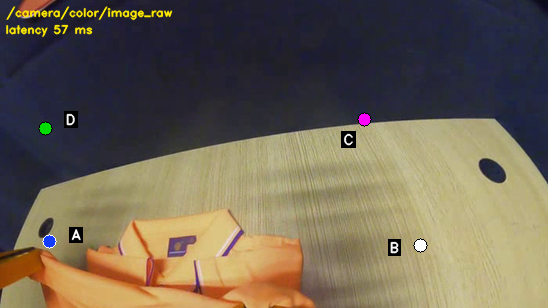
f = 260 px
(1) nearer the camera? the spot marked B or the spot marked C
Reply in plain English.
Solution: the spot marked B
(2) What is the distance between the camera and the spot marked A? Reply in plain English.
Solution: Maybe 0.303 m.
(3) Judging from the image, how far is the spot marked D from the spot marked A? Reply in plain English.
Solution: About 0.243 m.
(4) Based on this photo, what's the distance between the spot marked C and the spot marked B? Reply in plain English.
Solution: roughly 0.244 m
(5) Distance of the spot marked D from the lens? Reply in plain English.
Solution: Its depth is about 0.317 m.
